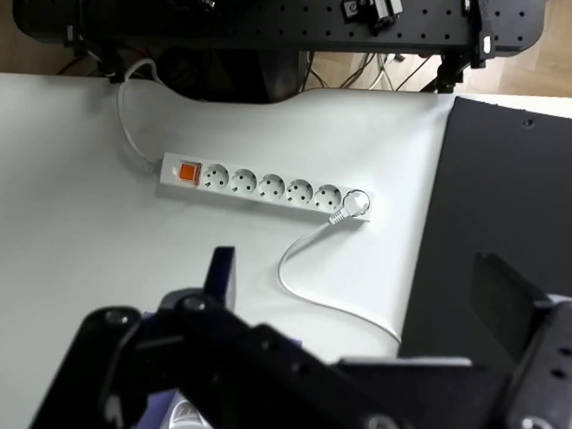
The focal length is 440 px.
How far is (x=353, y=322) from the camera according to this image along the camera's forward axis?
2.256 ft

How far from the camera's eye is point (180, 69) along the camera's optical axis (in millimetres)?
1406

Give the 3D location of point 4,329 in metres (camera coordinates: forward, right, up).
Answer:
(0.701, -0.460, -0.189)

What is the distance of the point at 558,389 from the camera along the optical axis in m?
0.080

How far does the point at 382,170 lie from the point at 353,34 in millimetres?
211

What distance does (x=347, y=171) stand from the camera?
2.236 feet

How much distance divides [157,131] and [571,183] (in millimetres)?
631

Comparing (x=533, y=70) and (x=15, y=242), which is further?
(x=533, y=70)

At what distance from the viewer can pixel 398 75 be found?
4.595ft

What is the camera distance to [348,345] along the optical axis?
688mm

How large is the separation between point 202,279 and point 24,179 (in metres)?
0.327

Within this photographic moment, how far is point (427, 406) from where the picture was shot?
0.085m

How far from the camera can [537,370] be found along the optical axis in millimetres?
87

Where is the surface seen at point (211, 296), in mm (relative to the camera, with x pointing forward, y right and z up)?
(121, -21, -23)

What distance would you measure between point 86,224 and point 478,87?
1280 millimetres

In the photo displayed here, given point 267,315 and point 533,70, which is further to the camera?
point 533,70
